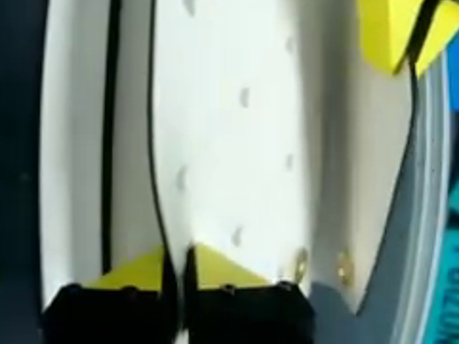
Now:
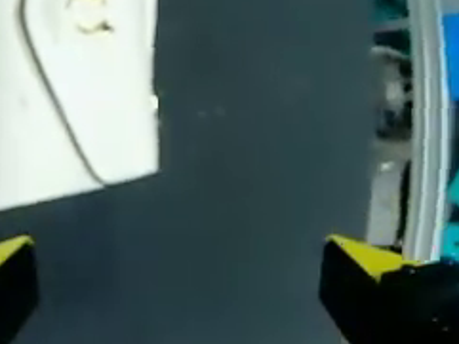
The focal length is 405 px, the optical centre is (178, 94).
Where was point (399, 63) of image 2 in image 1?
hidden
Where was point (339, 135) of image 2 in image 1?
hidden
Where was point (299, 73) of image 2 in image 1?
hidden
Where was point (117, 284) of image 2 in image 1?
out of view
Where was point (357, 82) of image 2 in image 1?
hidden
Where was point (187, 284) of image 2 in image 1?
out of view
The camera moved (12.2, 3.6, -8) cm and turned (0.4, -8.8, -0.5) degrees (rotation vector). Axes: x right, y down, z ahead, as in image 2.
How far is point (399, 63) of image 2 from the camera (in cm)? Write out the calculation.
Match in image 1: hidden, so can't triangulate
Depth by eye ≈ 124.4 cm
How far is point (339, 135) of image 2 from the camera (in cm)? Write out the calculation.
Match in image 1: hidden, so can't triangulate
Depth by eye ≈ 44.7 cm
